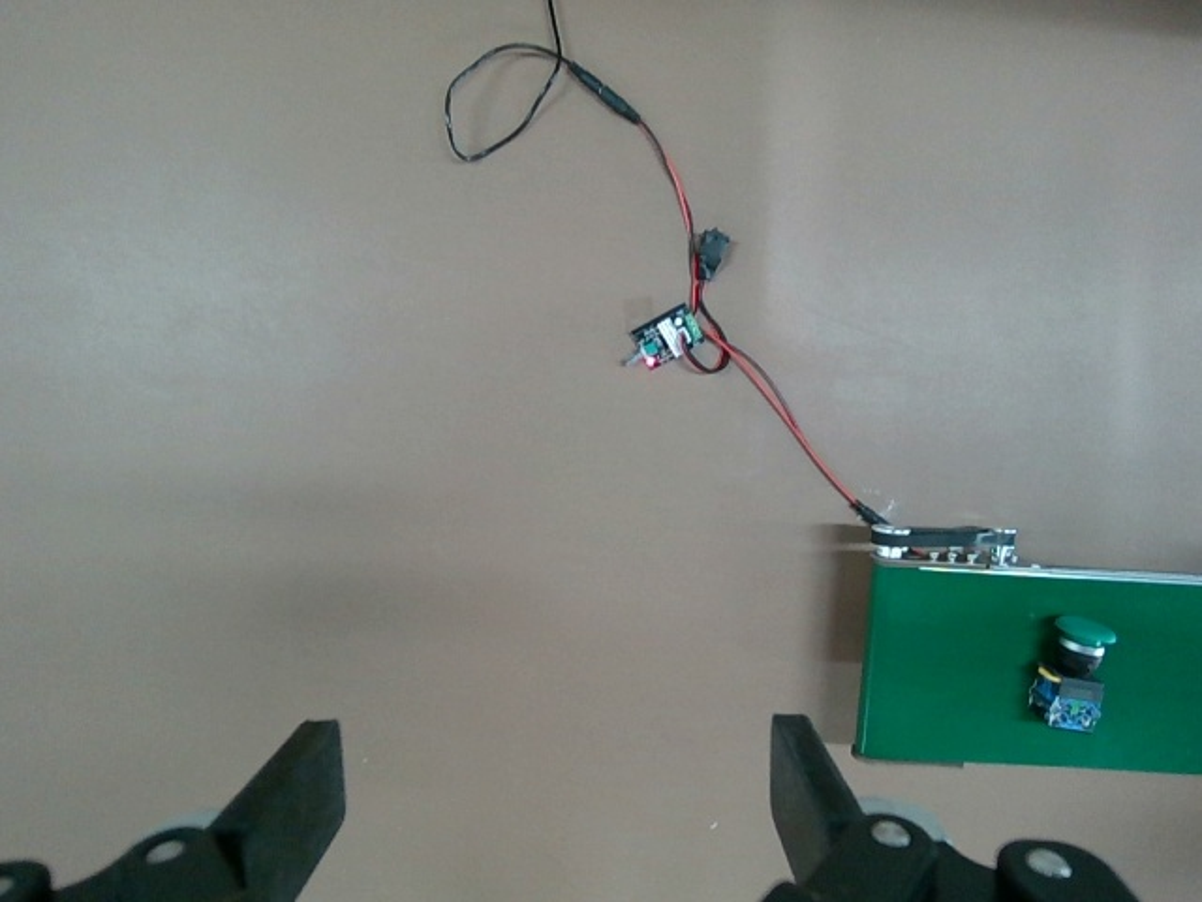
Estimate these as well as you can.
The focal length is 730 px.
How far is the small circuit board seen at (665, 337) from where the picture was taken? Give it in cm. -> ~57.5 centimetres.
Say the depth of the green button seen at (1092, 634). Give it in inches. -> ~21.0 inches.
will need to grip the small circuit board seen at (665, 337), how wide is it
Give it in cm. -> ~3.5 centimetres.
